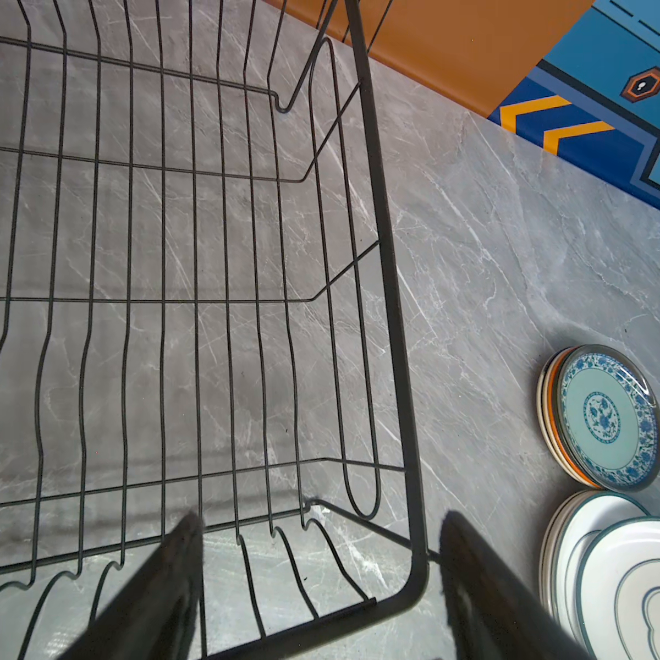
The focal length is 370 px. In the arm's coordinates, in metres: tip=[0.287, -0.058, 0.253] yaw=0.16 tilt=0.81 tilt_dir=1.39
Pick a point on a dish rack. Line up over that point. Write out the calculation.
Dish rack: pixel (114, 349)
Going straight down, the gripper lands at: (224, 471)
Offset right in the image ≈ -0.093 m
Offset up in the image ≈ 0.091 m
Image right, in the arm's axes = (cos(yaw), sin(yaw)) = (cos(0.16), sin(0.16)) = (0.987, 0.159)
Image up, in the arm's axes = (-sin(yaw), cos(yaw)) = (-0.159, 0.987)
Move = offset right × image right + offset up × image up = -0.093 × (0.987, 0.159) + 0.091 × (-0.159, 0.987) = (-0.106, 0.075) m
Target = tip + move = (0.287, -0.058) + (-0.106, 0.075) = (0.181, 0.017) m
Length of the move = √((-0.106)² + 0.075²) = 0.130 m
Lined up before moving (within 0.02 m)? 0.130 ≥ 0.02, so no
